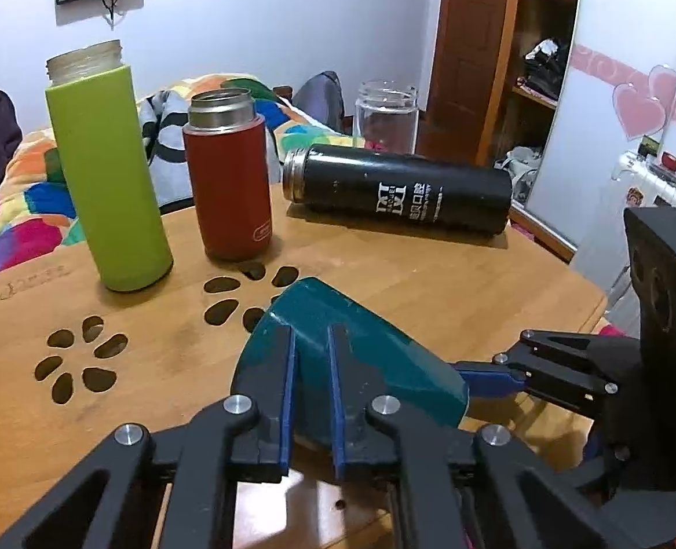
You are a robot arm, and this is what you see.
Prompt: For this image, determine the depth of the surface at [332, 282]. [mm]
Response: Relative to the camera, the surface at [332, 282] sits at a depth of 260 mm.

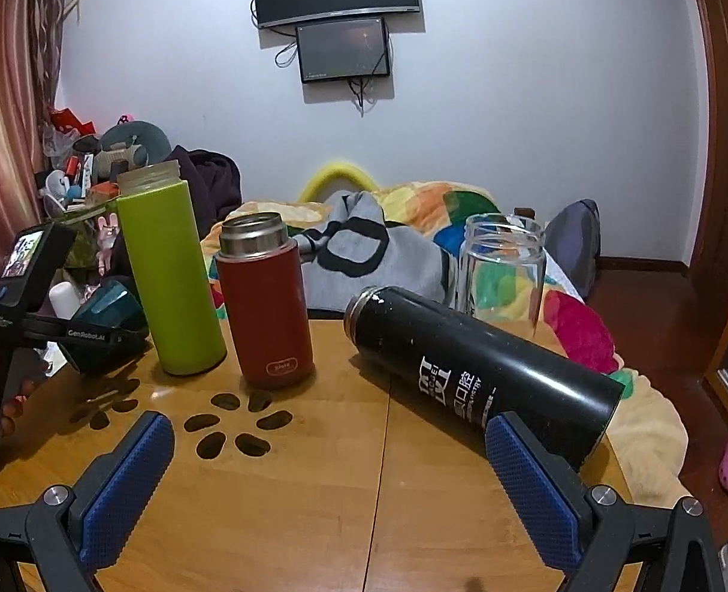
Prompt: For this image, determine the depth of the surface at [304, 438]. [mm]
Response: Relative to the camera, the surface at [304, 438] sits at a depth of 228 mm.

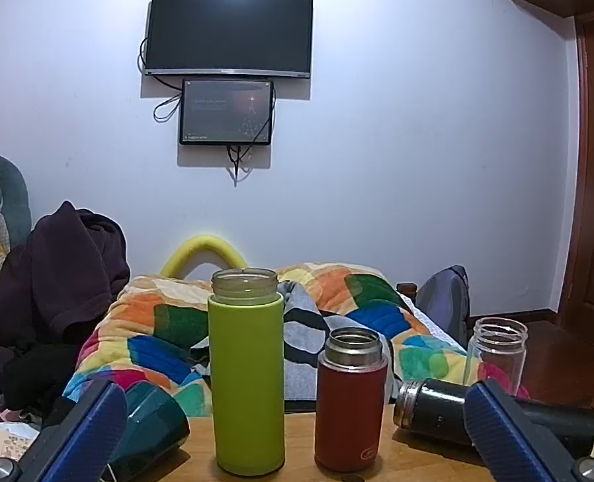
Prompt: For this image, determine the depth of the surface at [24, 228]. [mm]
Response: Relative to the camera, the surface at [24, 228] sits at a depth of 1510 mm.

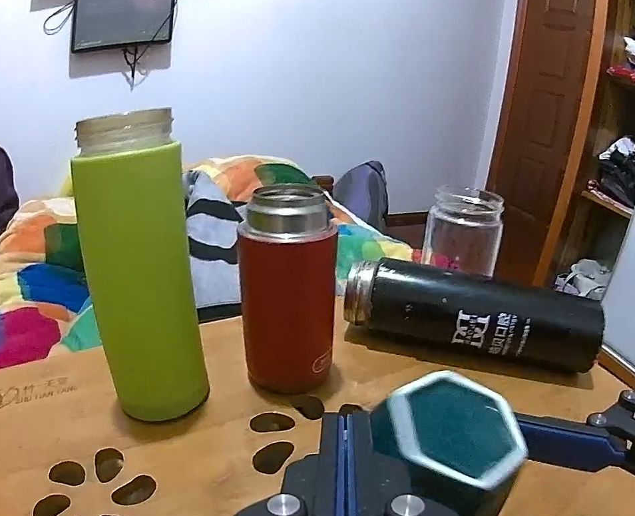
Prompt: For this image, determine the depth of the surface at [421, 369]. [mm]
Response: Relative to the camera, the surface at [421, 369] sits at a depth of 287 mm.

